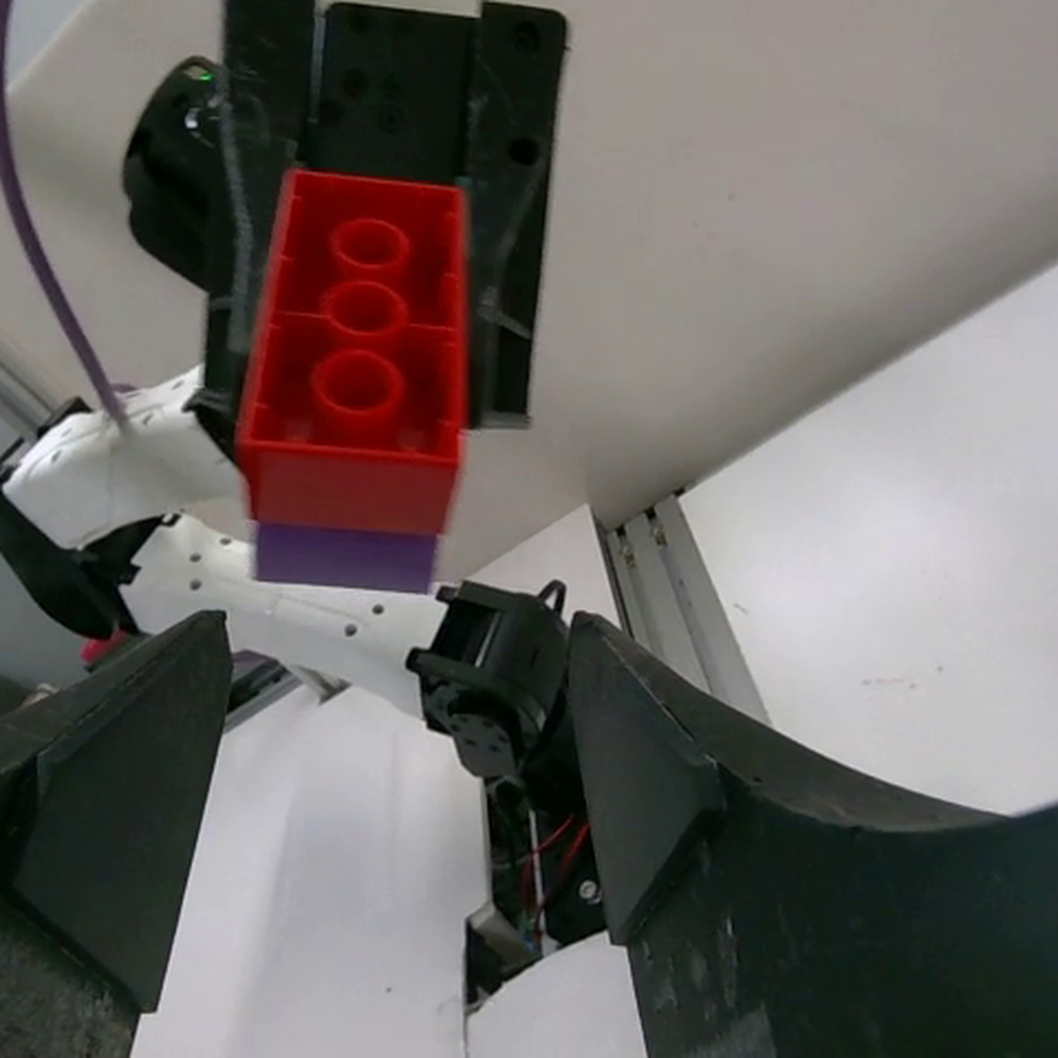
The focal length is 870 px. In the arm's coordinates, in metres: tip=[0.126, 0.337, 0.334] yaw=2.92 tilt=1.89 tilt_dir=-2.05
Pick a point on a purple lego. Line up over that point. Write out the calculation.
Purple lego: at (294, 552)
Going straight down, the gripper lands at: (395, 633)
Offset right in the image ≈ -0.004 m
Offset up in the image ≈ 0.001 m
Image right, in the arm's axes = (cos(yaw), sin(yaw)) = (cos(2.92), sin(2.92)) = (-0.976, 0.220)
Image up, in the arm's axes = (-sin(yaw), cos(yaw)) = (-0.220, -0.976)
Move = offset right × image right + offset up × image up = -0.004 × (-0.976, 0.220) + 0.001 × (-0.220, -0.976) = (0.004, -0.002) m
Target = tip + move = (0.126, 0.337) + (0.004, -0.002) = (0.130, 0.335) m
Length of the move = √(0.004² + (-0.002)²) = 0.004 m
Lined up before moving (within 0.02 m)? 0.004 < 0.02, so yes
